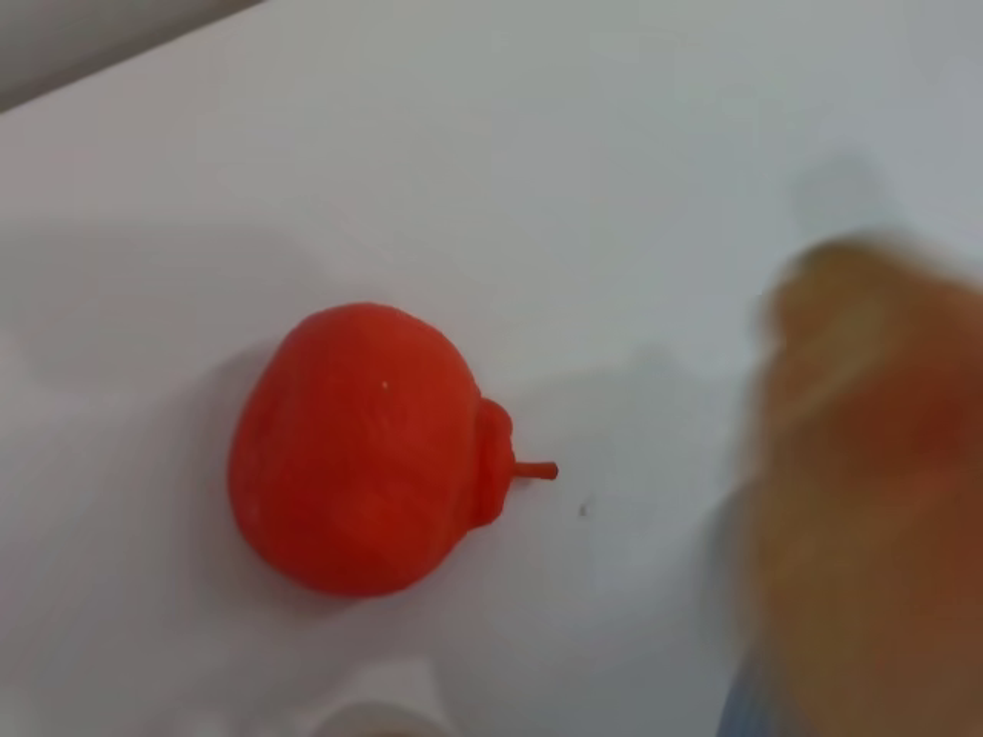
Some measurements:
the red toy fruit located at x=370, y=456 z-depth	0.242 m
estimated width of the red toy fruit located at x=370, y=456	0.079 m
